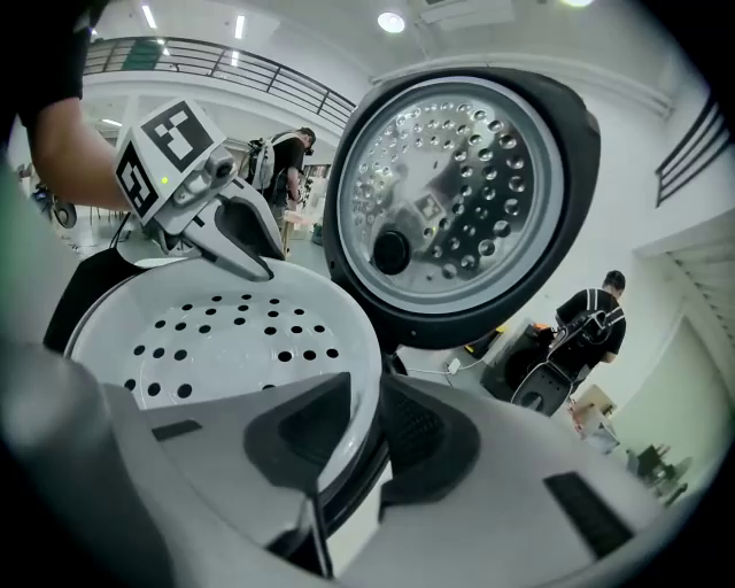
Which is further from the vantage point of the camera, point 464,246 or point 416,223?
point 416,223

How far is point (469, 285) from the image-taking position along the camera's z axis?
0.406 feet

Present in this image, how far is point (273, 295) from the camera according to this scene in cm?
19.6

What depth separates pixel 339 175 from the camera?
0.672ft

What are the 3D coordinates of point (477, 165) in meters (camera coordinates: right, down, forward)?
(0.087, -0.099, 0.108)

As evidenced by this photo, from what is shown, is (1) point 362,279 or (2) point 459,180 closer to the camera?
(2) point 459,180

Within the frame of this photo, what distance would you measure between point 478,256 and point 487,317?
0.05 m

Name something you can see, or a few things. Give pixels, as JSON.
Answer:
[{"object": "tray", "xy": [217, 333]}]

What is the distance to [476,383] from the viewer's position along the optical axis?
1.59 meters

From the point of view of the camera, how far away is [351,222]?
21.2cm

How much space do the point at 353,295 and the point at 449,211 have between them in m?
0.14

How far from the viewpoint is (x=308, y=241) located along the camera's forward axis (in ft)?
12.71

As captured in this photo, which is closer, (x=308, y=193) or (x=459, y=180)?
(x=459, y=180)

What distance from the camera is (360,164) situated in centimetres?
19.3

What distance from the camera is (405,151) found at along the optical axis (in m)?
0.15

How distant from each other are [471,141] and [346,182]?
0.504 feet

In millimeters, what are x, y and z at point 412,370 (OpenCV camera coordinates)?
(402, 739, 1484)
